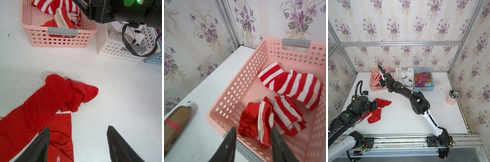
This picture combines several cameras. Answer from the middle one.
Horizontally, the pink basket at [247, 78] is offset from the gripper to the left.
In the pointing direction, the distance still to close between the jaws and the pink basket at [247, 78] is two hundred millimetres.
